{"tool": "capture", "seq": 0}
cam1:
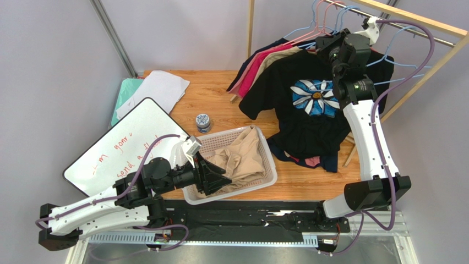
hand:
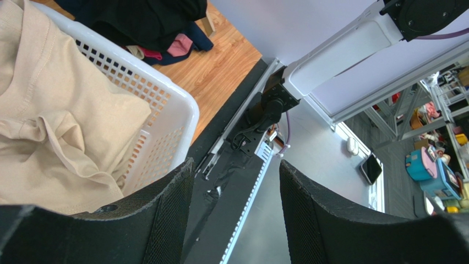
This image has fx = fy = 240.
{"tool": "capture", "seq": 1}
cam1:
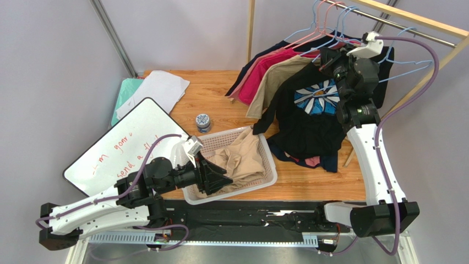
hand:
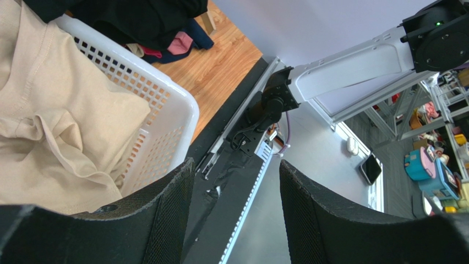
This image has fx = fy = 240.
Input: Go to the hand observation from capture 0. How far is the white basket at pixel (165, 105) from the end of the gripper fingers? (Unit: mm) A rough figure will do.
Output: 261 millimeters
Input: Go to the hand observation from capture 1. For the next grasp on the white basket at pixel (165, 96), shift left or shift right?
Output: Left
